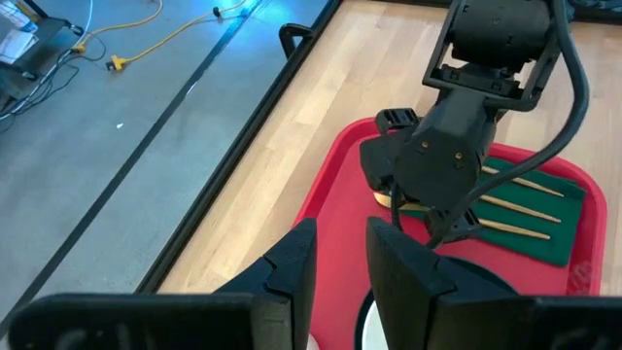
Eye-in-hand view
Farther one, pixel (11, 122) or the napkin at (569, 199)? The farther one is pixel (11, 122).
When you look at this photo, can you tell me which of the two, pixel (415, 97) or pixel (287, 243), is positioned farther away from the camera that took it? Pixel (415, 97).
Q: distance between pixel (582, 285) and pixel (252, 24), in cm? Approximately 230.4cm.
What distance is pixel (434, 92) from the camera at, in cm? Looks like 53.2cm.
Taking depth into account, what's the distance between pixel (7, 134) and the napkin at (569, 199), in cm? My estimate is 304.5cm.
Less than 400cm from the camera: is that where pixel (7, 134) is? yes
I'd like to know how much farther pixel (252, 24) is than pixel (582, 285) from where the camera is. I need it in cm. Looks like 183.1cm.
Say how far pixel (11, 122) is from pixel (415, 97). I need it in cm. 289.3cm
